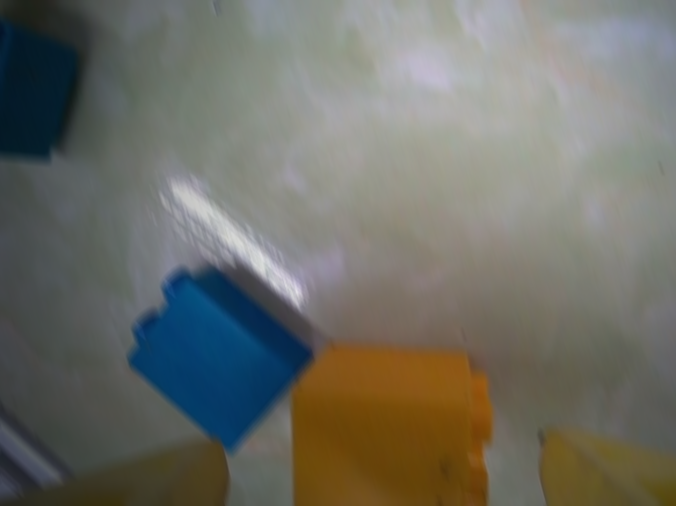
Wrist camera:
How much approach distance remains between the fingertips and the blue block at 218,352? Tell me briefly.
2.9 cm from the fingertips.

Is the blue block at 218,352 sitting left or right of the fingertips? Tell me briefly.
Left!

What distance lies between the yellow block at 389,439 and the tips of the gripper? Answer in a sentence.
The yellow block at 389,439 is 0.3 cm away.

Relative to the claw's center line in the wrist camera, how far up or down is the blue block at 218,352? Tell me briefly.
Estimate: 0.5 cm up.

